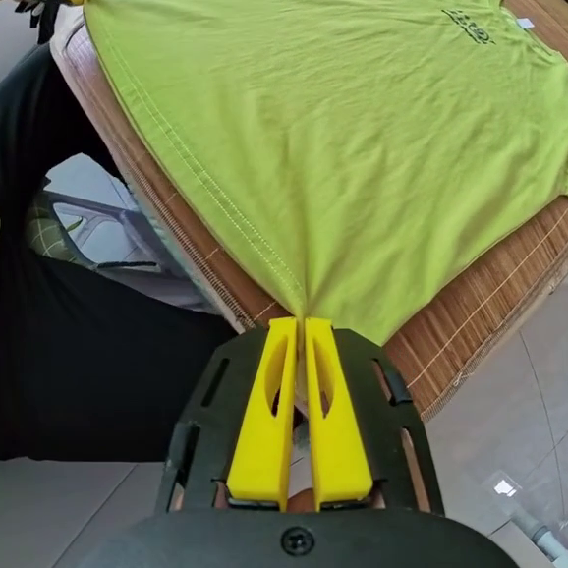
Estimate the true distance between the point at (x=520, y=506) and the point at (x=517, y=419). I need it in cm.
I get 67.3 cm.

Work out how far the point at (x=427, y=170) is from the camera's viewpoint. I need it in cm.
Close to 28.2 cm.

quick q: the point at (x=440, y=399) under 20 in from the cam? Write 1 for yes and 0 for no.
1

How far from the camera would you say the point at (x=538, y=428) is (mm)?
Close to 849 mm.

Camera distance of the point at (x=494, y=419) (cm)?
About 87.9 cm.

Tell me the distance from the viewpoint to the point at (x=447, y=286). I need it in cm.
28.7 cm.

